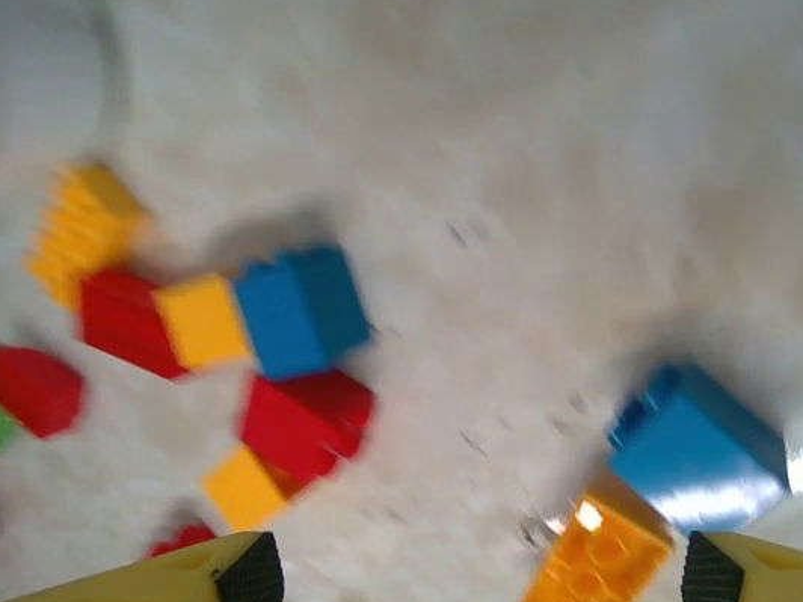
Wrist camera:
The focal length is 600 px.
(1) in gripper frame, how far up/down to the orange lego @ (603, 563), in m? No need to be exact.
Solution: down 0.08 metres
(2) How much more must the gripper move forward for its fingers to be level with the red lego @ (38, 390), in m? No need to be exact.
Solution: approx. 0.19 metres
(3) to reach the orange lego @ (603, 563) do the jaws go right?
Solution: yes
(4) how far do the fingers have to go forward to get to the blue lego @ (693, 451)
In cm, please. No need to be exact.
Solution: approx. 6 centimetres
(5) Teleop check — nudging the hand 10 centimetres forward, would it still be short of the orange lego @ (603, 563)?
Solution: no
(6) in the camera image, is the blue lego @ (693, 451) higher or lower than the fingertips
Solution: higher
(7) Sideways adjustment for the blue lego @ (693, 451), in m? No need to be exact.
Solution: right 0.06 metres
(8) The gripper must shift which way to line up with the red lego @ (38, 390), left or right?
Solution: left
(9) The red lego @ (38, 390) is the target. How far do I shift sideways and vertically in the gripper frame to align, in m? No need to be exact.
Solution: left 0.23 metres, down 0.08 metres
